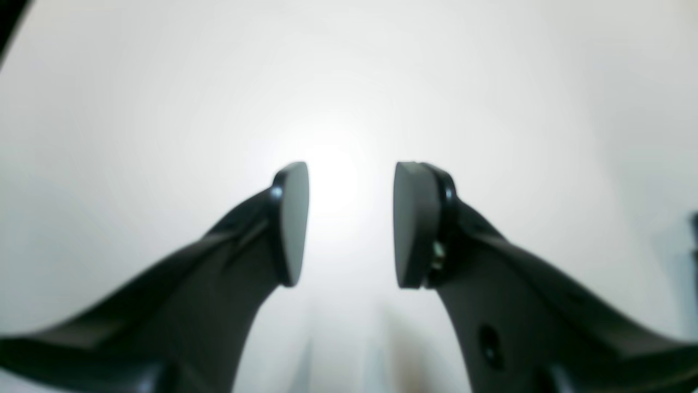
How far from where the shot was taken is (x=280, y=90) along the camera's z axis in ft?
0.89

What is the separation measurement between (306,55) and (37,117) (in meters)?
0.25

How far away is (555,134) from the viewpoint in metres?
0.26

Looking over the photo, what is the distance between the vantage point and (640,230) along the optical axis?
0.23 m

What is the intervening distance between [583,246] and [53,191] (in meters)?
0.41

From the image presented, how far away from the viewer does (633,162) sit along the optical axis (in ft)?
0.81

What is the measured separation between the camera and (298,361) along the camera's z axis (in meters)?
0.19

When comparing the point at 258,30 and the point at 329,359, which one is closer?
the point at 329,359

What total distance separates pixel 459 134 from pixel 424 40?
0.365 feet

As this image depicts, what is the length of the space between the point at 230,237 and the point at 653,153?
340 mm

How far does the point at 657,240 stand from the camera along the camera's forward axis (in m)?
0.22

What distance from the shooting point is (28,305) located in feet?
0.66

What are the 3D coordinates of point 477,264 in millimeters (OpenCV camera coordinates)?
(31, 16, 75)

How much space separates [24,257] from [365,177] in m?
0.26

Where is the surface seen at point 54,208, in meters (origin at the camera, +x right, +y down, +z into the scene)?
(-0.236, 0.007, 0.229)

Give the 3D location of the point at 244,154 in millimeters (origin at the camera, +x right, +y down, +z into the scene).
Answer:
(-92, -38, 247)

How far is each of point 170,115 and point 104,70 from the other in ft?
0.30

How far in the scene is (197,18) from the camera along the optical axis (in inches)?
11.84

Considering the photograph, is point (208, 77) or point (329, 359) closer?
point (329, 359)

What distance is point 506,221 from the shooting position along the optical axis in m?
0.23
